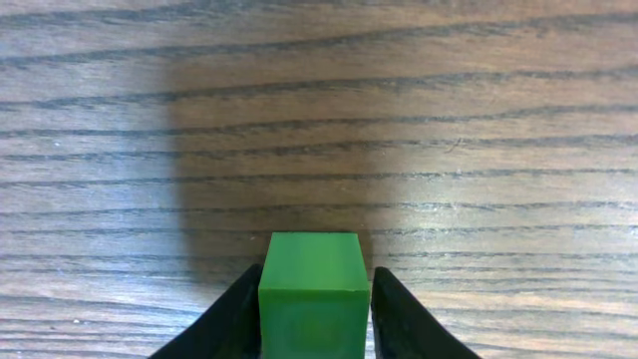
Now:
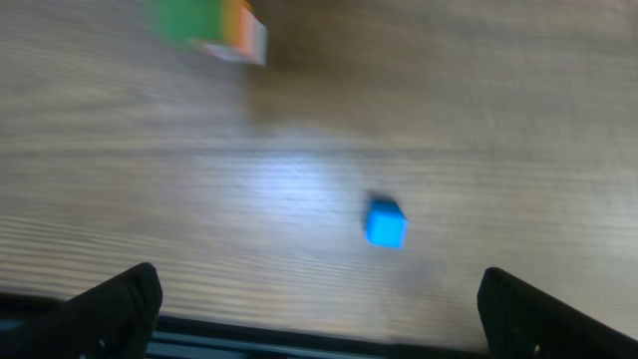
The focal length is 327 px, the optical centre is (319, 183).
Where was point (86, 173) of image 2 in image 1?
out of view
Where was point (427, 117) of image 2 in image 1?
out of view
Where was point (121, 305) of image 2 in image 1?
on the gripper
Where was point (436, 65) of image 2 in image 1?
out of view
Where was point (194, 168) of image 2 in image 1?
out of view
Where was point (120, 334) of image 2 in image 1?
on the gripper
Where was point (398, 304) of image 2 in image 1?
out of view
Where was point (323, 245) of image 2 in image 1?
out of view
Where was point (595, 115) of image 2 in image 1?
out of view
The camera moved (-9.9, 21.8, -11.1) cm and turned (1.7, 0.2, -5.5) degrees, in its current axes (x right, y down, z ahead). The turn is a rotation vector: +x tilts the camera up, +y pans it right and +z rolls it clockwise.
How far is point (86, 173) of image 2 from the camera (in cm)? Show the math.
In image 1: out of view, so can't triangulate
Depth ≈ 27.8 cm
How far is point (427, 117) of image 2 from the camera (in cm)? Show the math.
In image 1: out of view, so can't triangulate
Depth ≈ 25.9 cm
